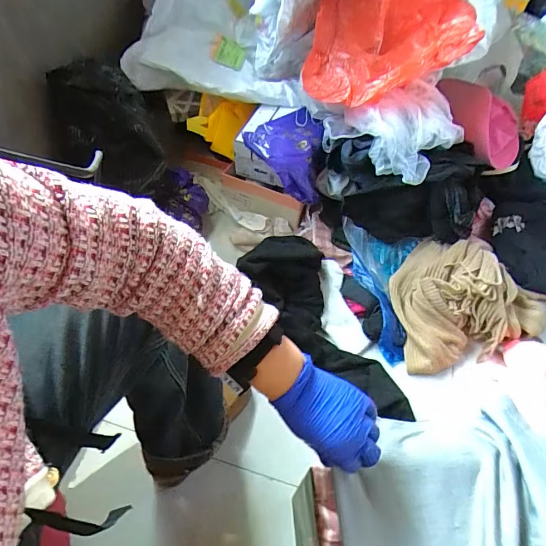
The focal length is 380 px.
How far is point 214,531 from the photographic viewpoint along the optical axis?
2.377 feet

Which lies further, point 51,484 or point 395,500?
point 395,500

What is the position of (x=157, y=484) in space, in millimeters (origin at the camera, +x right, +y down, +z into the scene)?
(-223, 409, 751)

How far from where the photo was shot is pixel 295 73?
1.117 metres

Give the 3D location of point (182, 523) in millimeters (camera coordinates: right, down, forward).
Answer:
(-171, 471, 731)

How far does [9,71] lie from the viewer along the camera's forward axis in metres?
0.909

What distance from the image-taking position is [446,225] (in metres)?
0.932

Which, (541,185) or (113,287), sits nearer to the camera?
(113,287)

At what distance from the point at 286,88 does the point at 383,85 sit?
35.3cm

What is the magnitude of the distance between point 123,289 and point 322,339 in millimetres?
658

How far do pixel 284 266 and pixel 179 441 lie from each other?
44.3 centimetres

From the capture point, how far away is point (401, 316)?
952 millimetres

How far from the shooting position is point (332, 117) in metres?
0.934

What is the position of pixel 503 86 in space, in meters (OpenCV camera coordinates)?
(0.836, -0.677, 1.373)

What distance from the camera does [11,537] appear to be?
25.7 centimetres

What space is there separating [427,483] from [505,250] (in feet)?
2.432

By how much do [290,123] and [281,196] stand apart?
0.652ft

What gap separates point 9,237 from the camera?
232 millimetres

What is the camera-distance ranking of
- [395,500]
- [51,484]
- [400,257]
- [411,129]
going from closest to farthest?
[51,484] → [395,500] → [411,129] → [400,257]

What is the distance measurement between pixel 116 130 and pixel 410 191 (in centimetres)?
74.8

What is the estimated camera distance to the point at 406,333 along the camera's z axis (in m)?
0.936

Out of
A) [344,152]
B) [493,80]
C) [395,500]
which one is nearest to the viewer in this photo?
[395,500]
